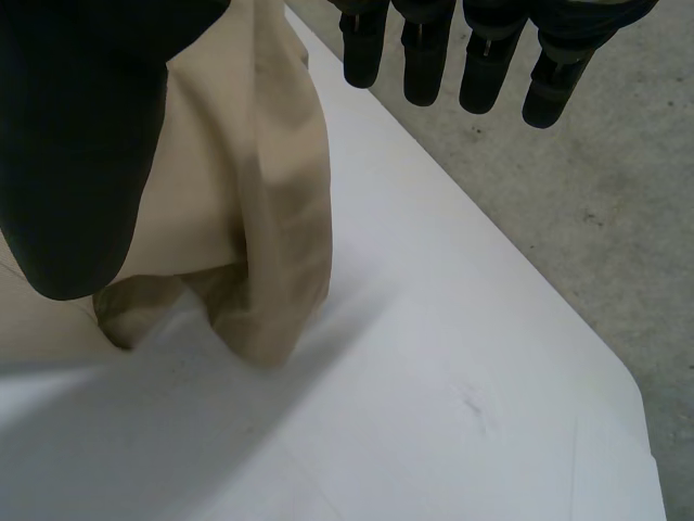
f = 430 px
[request] Okay, the surface at (397, 155) versus the surface at (111, 455): which one's closer to the camera?
1. the surface at (111, 455)
2. the surface at (397, 155)
[reply] 1
[request] The surface at (613, 135) to the surface at (557, 266), how far?
1. 19.9 centimeters
2. 115.4 centimeters
3. 35.7 centimeters
4. 64.2 centimeters
[reply] 1
[request] Depth estimate for the surface at (613, 135), please.
1. 107.9 centimeters
2. 29.3 centimeters
3. 206.8 centimeters
4. 56.3 centimeters
[reply] 4
[request] Find the depth of the surface at (529, 367).
1. 44.3 centimeters
2. 96.1 centimeters
3. 451.2 centimeters
4. 208.2 centimeters
[reply] 1
[request] Where along the depth axis is the surface at (583, 363), counting from the camera?
1. 28.0 centimeters
2. 14.4 centimeters
3. 54.3 centimeters
4. 105.4 centimeters
[reply] 3
